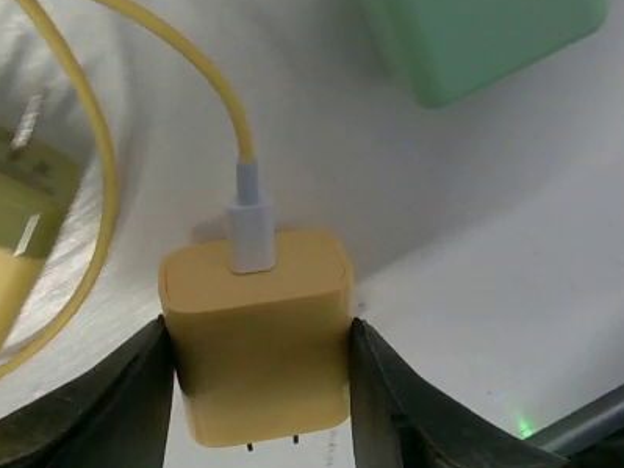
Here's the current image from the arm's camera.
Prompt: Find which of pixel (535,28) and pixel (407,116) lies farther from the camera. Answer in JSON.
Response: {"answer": "pixel (407,116)"}

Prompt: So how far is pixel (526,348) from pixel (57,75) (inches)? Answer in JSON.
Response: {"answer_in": 5.9}

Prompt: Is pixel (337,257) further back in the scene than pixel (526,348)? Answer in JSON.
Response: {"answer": false}

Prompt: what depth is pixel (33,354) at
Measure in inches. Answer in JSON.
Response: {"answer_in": 6.3}

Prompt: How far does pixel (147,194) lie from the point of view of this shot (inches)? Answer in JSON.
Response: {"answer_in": 5.7}

